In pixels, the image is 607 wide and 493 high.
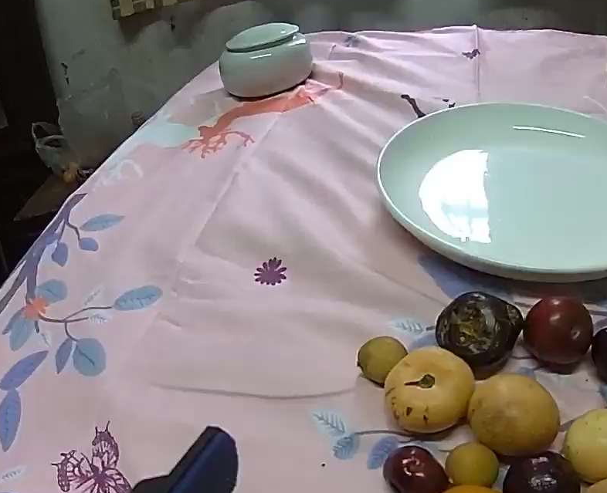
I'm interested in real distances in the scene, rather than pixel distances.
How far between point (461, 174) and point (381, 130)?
0.431ft

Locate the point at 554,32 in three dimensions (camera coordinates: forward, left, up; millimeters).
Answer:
(710, -424, 406)

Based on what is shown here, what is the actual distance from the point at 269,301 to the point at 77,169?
1.14 metres

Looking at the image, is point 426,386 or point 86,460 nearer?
point 426,386

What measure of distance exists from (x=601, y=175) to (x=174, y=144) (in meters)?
0.48

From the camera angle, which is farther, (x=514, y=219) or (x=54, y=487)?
(x=514, y=219)

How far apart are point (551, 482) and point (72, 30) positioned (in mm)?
1779

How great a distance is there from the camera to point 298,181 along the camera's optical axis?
44.2cm

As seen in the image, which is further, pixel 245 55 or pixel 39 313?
pixel 245 55

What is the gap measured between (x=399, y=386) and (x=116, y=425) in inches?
7.00

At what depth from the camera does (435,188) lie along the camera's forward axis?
0.38m

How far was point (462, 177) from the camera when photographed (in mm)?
390

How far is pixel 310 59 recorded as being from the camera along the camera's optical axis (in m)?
0.67

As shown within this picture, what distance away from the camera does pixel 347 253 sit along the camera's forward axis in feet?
1.14

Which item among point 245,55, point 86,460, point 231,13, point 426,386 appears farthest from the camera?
point 231,13

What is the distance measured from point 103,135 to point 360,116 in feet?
2.95

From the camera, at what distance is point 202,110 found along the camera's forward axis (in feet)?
2.13

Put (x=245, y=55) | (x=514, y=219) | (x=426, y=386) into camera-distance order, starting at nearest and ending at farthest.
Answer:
(x=426, y=386)
(x=514, y=219)
(x=245, y=55)

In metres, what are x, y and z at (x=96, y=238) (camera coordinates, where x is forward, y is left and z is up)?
(0.433, 0.204, 0.011)

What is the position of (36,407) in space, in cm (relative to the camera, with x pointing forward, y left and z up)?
(29.1, 20.1, -10.5)

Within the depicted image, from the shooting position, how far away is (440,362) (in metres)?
0.23

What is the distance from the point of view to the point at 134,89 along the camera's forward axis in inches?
58.65

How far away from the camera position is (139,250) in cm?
40.8
